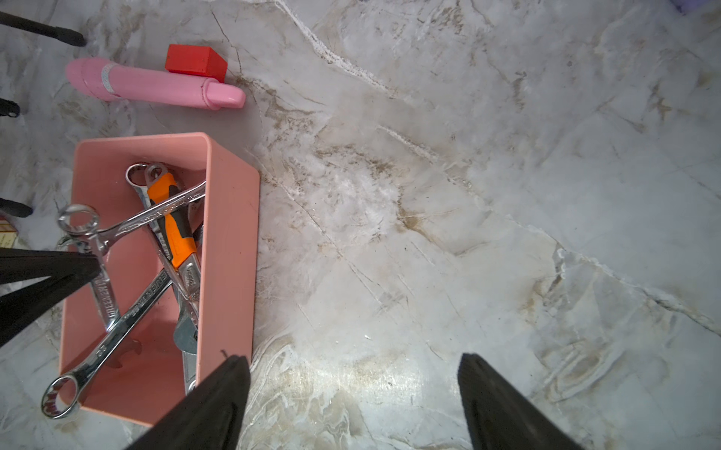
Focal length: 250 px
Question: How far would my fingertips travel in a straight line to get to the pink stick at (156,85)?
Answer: Approximately 0.358 metres.

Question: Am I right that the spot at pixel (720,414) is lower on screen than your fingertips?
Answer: Yes.

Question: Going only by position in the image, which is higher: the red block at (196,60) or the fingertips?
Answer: The red block at (196,60) is higher in the image.

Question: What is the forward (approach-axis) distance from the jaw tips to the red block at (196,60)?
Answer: Something like 0.264 metres.

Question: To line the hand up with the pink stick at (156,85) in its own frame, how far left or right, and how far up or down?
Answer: Move 0.230 metres to the left and 0.091 metres up.

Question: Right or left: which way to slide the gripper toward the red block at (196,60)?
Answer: For the red block at (196,60), it's left.

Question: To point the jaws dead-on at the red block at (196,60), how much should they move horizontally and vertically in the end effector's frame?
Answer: Aligning the claw with the red block at (196,60) in gripper coordinates takes 0.181 metres to the left and 0.114 metres up.

